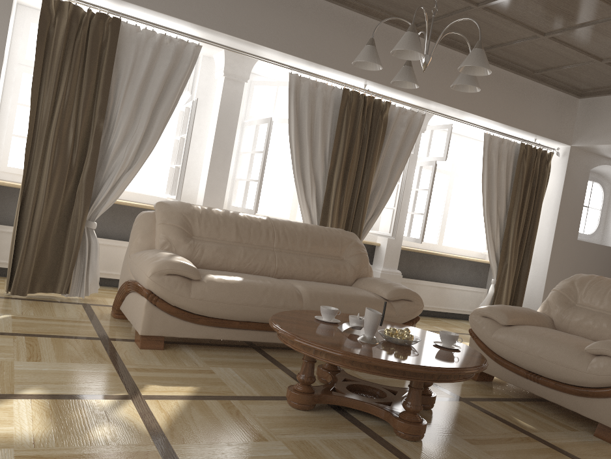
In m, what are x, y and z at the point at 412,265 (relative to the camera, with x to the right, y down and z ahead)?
(1.28, 0.43, 6.94)

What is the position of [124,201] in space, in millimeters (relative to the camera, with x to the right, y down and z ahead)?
(-1603, -244, 5125)

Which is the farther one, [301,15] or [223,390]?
[301,15]

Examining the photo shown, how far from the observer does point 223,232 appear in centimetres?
426

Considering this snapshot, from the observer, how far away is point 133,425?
2340mm

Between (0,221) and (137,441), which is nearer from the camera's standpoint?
(137,441)

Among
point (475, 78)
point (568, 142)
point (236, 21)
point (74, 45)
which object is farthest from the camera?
point (568, 142)

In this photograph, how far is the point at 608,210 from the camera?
24.5ft

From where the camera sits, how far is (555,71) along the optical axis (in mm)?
5950

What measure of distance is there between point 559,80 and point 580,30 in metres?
1.52

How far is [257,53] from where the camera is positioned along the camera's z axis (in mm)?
5142

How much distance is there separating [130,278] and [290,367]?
1240 millimetres

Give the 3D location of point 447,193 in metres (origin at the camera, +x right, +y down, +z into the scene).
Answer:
(1.79, -0.45, 7.23)

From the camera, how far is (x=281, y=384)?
128 inches

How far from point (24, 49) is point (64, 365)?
3.23 m

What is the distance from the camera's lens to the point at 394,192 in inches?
249

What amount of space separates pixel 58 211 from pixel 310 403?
8.65 feet

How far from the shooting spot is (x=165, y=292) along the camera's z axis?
3.46 m

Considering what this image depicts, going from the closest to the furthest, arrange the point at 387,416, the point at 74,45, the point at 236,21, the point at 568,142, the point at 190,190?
the point at 387,416, the point at 74,45, the point at 236,21, the point at 190,190, the point at 568,142

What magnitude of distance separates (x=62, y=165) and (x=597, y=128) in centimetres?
553

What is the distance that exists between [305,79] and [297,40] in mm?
379

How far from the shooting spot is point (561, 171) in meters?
6.76

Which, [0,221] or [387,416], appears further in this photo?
[0,221]
